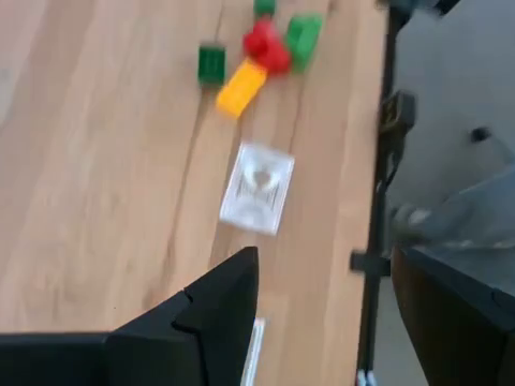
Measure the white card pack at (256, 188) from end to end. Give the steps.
Physical size ≈ 9.4 cm
Edge pixels: (246, 228), (267, 147)
Size in pixels = √((267 − 246)² + (228 − 147)²) = 84 px
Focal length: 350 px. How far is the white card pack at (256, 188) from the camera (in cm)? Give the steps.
Depth = focal length × physical size ÷ size in pixels = 350 × 9.4 ÷ 84 = 39.2 cm
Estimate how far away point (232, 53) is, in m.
0.435
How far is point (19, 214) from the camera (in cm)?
33.9
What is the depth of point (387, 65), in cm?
49.3
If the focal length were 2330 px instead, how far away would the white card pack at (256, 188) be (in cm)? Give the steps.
Depth = focal length × physical size ÷ size in pixels = 2330 × 9.4 ÷ 84 = 260.7 cm
